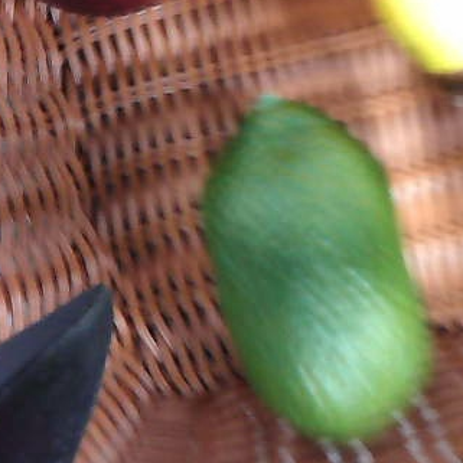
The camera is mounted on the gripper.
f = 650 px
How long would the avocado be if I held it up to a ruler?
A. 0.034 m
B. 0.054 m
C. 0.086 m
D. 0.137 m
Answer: C
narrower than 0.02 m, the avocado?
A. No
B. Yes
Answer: A
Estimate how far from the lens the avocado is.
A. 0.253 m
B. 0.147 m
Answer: B
